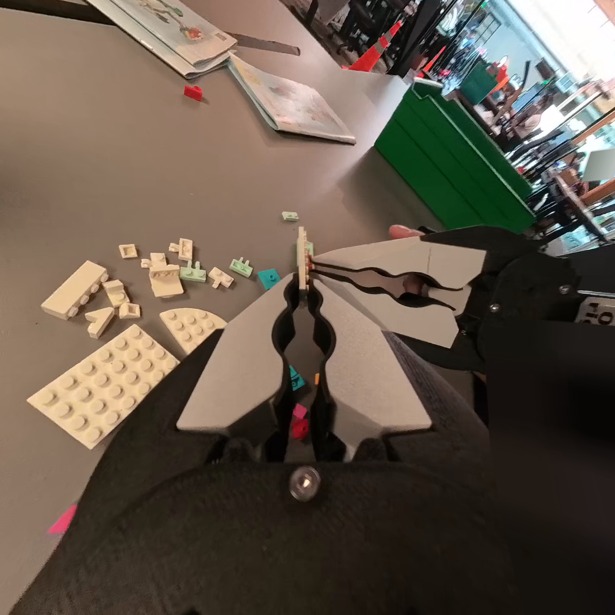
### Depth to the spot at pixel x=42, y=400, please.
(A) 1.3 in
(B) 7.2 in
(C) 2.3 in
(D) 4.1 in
(D) 4.1 in

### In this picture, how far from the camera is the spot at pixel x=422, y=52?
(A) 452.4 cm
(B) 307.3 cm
(A) 452.4 cm

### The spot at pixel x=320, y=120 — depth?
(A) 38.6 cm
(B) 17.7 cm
(A) 38.6 cm

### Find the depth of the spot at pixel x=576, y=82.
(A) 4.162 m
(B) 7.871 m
(A) 4.162 m

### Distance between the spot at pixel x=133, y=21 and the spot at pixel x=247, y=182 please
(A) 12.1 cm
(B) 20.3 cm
(B) 20.3 cm

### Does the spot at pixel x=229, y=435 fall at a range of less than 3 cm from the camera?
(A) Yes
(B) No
(B) No

